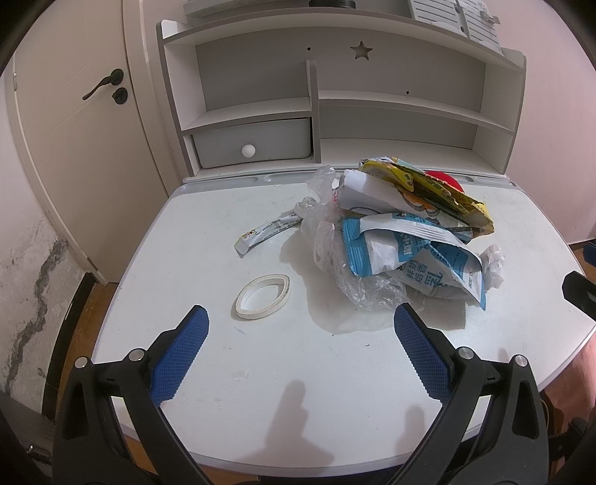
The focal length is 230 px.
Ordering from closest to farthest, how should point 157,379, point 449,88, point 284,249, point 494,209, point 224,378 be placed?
1. point 157,379
2. point 224,378
3. point 284,249
4. point 494,209
5. point 449,88

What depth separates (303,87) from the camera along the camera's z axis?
0.422 meters

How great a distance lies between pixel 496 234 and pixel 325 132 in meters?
0.423

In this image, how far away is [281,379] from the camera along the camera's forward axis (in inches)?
6.32

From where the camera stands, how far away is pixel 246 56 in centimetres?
36.5

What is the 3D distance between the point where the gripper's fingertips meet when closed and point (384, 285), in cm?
8.3

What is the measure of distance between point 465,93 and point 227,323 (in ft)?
2.324

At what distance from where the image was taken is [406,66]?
366 millimetres

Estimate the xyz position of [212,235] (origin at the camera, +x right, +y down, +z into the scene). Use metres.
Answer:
(-0.114, -0.009, 0.288)

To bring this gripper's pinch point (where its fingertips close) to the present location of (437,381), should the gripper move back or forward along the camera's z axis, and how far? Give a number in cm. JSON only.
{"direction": "back", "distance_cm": 7.0}

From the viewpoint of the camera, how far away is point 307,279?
0.231m

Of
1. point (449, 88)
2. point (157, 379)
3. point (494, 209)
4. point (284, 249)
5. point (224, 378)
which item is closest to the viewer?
point (157, 379)

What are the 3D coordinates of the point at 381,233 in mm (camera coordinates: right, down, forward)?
(68, -8, 183)

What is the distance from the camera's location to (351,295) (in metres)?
0.181

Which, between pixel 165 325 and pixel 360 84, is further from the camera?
pixel 360 84

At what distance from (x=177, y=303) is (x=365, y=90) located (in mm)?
538

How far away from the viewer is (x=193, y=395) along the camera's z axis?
0.148 m

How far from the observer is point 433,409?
0.124 m

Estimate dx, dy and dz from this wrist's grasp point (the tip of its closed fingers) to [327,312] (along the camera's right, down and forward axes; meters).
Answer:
(0.026, 0.029, 0.072)

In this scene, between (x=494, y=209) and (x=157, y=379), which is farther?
(x=494, y=209)

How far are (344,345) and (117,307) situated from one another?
26.3cm

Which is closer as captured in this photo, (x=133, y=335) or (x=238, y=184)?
(x=133, y=335)

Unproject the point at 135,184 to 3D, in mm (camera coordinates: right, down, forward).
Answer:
(-546, -192, 608)

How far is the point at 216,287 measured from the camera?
230mm

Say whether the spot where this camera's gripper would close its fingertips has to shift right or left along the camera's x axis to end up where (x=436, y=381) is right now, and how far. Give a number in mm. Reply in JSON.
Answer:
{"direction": "right", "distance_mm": 50}

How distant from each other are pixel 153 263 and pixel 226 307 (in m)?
0.133

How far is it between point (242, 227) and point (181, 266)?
0.310 feet
